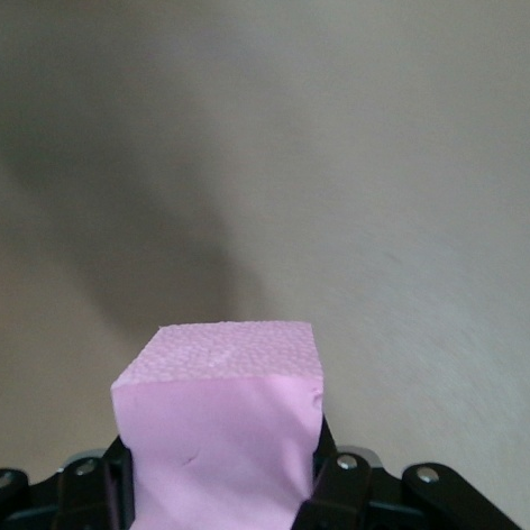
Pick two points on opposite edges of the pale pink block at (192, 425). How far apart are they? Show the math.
Real span ~ 5.9 cm
Endpoints: (118, 425), (320, 425)
Span in pixels = 320 - 118 = 202 px
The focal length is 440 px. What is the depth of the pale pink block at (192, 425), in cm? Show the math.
Depth = focal length * real span / span in pixels = 440 * 5.9 / 202 = 12.9 cm
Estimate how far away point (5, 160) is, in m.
0.260
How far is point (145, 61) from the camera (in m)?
0.251
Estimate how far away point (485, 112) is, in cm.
24.4
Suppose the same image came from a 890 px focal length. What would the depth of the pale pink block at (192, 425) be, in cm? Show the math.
Depth = focal length * real span / span in pixels = 890 * 5.9 / 202 = 26.0 cm
